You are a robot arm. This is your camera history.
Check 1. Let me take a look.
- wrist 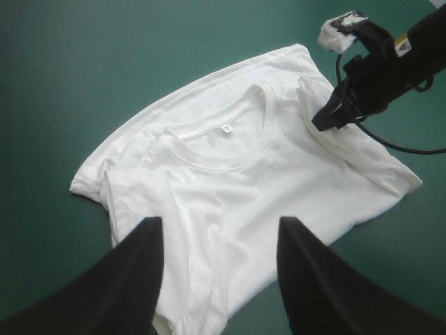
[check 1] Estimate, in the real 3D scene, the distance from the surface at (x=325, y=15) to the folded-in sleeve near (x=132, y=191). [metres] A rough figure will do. Estimated: 0.50 m.
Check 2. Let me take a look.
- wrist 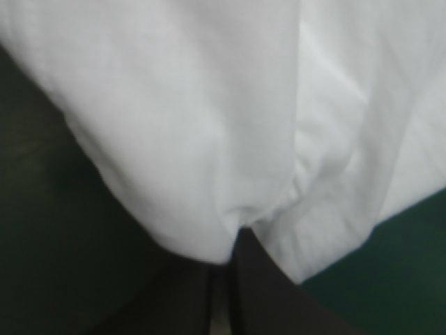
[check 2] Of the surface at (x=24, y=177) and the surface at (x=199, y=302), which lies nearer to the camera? It looks like the surface at (x=199, y=302) is nearer.
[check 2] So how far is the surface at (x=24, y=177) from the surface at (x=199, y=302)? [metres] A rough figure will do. It comes to 0.08 m.
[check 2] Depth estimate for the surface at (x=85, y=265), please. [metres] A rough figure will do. Its depth is about 0.13 m.
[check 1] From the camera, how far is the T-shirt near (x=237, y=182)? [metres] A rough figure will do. Roughly 0.48 m from the viewpoint.
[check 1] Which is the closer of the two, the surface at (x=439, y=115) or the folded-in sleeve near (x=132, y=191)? The folded-in sleeve near (x=132, y=191).
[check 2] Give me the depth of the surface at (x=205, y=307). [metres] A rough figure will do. The camera is 0.07 m from the surface at (x=205, y=307).
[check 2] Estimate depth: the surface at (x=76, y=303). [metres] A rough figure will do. I'd estimate 0.13 m.
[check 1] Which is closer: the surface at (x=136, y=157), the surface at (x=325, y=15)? Closer: the surface at (x=136, y=157)
